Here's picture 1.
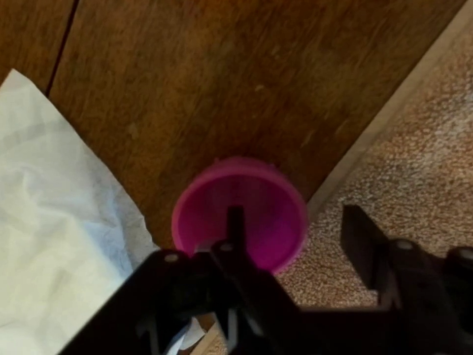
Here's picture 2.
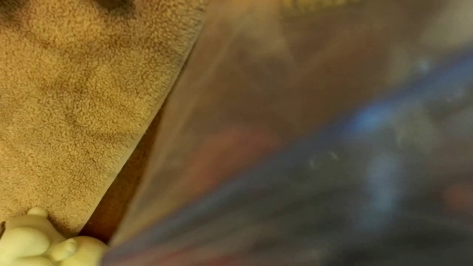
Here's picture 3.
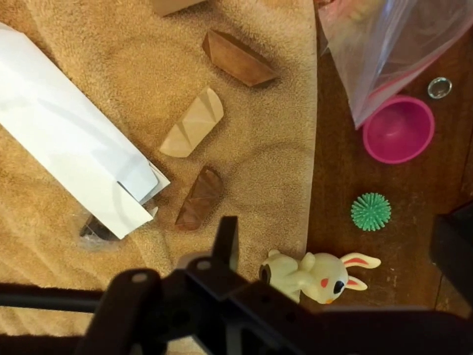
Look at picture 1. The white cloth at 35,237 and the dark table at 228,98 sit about 0.119m from each other.
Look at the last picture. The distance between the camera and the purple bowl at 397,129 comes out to 0.323m.
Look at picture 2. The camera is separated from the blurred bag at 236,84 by 0.157m.
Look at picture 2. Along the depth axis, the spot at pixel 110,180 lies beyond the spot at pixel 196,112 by 0.040m.
